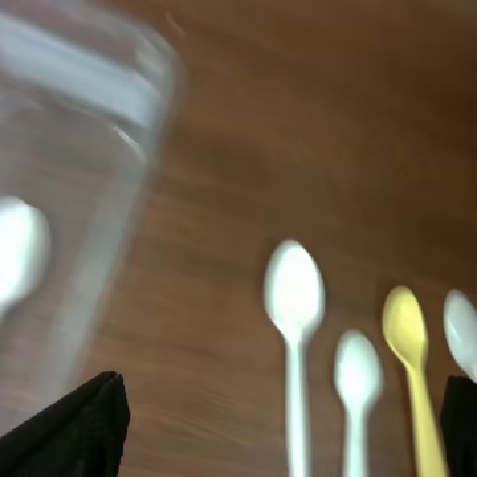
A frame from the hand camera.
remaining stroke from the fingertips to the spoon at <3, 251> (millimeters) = 152
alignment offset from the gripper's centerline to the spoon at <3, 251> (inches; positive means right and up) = [-6.5, -1.6]
